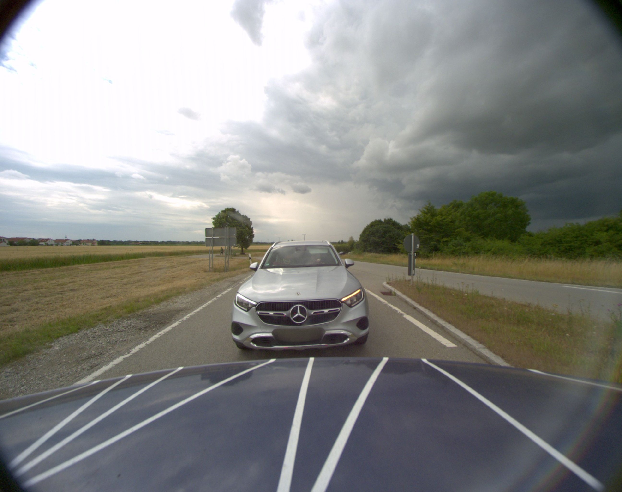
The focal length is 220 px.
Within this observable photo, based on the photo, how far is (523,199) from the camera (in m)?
24.0

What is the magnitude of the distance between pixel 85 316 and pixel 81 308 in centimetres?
156

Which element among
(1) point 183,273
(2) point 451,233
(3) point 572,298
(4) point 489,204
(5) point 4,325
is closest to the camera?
(5) point 4,325

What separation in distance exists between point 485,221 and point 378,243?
58.4 feet

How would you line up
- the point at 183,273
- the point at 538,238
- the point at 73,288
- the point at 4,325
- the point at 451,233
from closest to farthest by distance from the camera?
1. the point at 4,325
2. the point at 73,288
3. the point at 183,273
4. the point at 538,238
5. the point at 451,233

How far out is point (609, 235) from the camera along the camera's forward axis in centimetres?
1549

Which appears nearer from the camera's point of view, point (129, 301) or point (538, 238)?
point (129, 301)

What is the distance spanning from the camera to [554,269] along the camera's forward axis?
11.8m

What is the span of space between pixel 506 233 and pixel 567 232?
6.19 m

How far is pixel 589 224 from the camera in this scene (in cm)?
1769

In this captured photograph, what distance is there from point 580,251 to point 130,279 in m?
30.3

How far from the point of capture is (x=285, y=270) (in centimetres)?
467

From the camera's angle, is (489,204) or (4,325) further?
(489,204)

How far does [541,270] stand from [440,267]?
17.5 ft

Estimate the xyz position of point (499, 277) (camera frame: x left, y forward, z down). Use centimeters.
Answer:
(-964, 1127, 149)

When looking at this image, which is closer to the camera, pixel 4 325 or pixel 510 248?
pixel 4 325

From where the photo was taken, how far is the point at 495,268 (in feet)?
44.1

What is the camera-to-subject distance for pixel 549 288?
8249 millimetres

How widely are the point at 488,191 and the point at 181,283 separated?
3275 centimetres

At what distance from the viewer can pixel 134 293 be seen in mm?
8424

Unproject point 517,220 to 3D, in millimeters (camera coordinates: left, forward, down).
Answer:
(-22407, 23775, -3018)

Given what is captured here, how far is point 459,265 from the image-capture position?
15672 millimetres

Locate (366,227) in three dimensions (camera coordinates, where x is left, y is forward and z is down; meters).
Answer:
(-13.21, 53.64, -5.02)
